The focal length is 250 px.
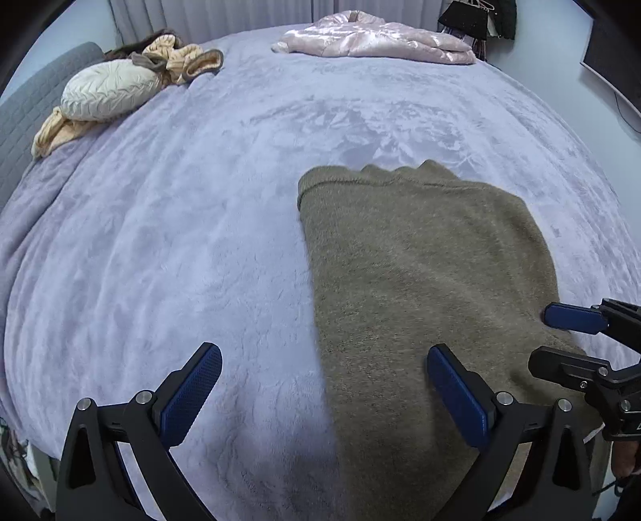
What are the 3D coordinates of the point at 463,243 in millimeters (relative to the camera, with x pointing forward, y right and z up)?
(161, 104, 22)

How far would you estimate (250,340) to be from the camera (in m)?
0.181

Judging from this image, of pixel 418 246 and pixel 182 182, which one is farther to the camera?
pixel 182 182

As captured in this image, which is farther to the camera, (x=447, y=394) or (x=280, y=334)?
(x=280, y=334)

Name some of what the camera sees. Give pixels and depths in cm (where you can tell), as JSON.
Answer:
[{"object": "lilac bed cover", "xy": [180, 240], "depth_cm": 23.9}, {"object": "pink satin garment", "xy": [376, 38]}, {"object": "white round pillow", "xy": [107, 90]}, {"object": "olive-green knit sweater", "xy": [421, 280], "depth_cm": 14.3}]

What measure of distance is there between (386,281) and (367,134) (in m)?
0.248

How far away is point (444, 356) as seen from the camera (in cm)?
9.7

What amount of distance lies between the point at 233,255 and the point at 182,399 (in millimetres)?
169

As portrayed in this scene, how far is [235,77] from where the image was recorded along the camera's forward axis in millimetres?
437

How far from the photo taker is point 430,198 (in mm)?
180

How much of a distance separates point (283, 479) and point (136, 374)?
165mm

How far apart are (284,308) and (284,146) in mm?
219

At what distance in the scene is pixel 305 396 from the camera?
154 millimetres

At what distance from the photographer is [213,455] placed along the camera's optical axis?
0.139m

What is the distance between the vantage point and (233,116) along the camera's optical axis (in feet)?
1.125

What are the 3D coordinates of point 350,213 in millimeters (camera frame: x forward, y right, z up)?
(173, 20, 43)

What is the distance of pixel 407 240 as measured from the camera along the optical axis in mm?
160

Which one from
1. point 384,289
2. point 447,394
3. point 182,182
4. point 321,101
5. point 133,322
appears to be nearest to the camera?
point 447,394
